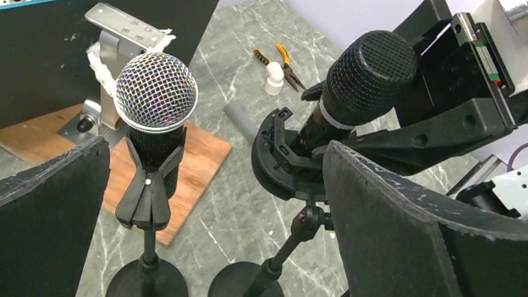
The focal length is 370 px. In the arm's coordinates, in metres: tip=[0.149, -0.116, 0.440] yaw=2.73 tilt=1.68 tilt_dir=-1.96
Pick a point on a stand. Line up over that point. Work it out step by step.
Stand: pixel (148, 282)
Spot straight below the gripper: below the image
Error right in the image ~ -0.028 m
Error up in the image ~ 0.055 m
Image right, in the arm's axes = (cos(yaw), sin(yaw)) = (cos(2.73), sin(2.73)) = (-0.916, 0.400)
Image up, in the arm's axes = (-sin(yaw), cos(yaw)) = (-0.400, -0.916)
Move = error right * image right + error up * image up = -0.028 * (-0.916, 0.400) + 0.055 * (-0.400, -0.916) = (0.004, -0.062) m
New position = tip + move = (0.149, -0.116) + (0.004, -0.062) = (0.153, -0.178) m
Length of the move = sqrt(0.004**2 + (-0.062)**2) = 0.062 m
Lined up to begin with (within 0.02 m)? 0.062 >= 0.02, so no
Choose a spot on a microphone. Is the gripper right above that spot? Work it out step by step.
Microphone: pixel (372, 71)
Spot straight below the gripper: below the image
Error right in the image ~ 0.085 m
Error up in the image ~ 0.062 m
Image right, in the arm's axes = (cos(yaw), sin(yaw)) = (cos(2.73), sin(2.73)) = (-0.916, 0.400)
Image up, in the arm's axes = (-sin(yaw), cos(yaw)) = (-0.400, -0.916)
Move = error right * image right + error up * image up = 0.085 * (-0.916, 0.400) + 0.062 * (-0.400, -0.916) = (-0.103, -0.023) m
New position = tip + move = (0.149, -0.116) + (-0.103, -0.023) = (0.046, -0.139) m
Length of the move = sqrt((-0.103)**2 + (-0.023)**2) = 0.106 m
Lined up (within 0.02 m)? 0.106 >= 0.02, so no
